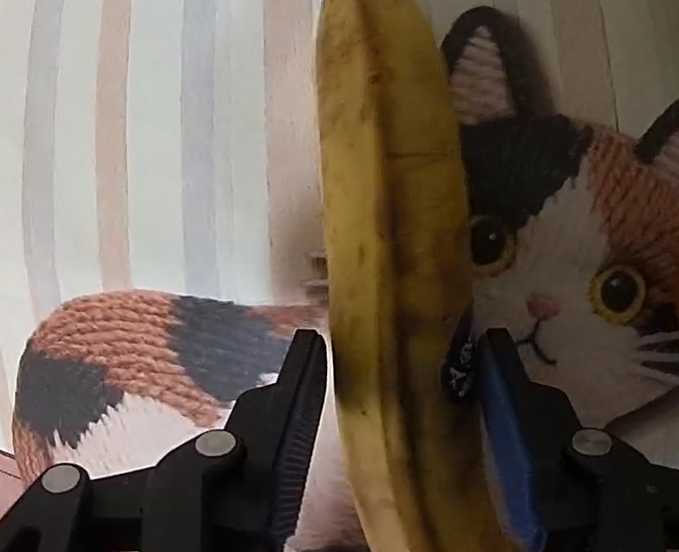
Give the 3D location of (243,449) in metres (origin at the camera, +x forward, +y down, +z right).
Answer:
(0.080, 0.028, -0.015)

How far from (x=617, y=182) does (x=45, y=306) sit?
20.2 cm

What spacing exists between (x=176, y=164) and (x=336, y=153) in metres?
0.073

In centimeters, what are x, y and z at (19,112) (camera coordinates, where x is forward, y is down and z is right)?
(17.7, -6.0, -13.1)

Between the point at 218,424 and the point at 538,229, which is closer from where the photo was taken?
the point at 538,229

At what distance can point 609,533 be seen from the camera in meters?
0.056

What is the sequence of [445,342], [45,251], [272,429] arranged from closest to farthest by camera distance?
1. [272,429]
2. [445,342]
3. [45,251]

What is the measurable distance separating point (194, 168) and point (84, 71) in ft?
0.204

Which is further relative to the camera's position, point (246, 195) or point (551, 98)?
point (246, 195)

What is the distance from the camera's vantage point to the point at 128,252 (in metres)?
0.169

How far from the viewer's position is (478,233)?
13.8 centimetres

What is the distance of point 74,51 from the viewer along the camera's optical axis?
16.6 cm

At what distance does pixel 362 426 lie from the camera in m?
0.105

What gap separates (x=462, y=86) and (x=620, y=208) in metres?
0.056

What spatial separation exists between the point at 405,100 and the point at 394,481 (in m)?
0.080

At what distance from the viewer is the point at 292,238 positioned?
15.3cm

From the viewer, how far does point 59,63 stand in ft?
0.553

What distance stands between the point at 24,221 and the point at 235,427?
0.148 m

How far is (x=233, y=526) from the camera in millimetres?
68

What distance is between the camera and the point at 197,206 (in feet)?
0.525

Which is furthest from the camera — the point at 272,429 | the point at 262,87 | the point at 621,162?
the point at 262,87

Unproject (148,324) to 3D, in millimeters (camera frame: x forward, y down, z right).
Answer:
(170, 17, -64)

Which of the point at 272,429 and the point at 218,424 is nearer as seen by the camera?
the point at 272,429
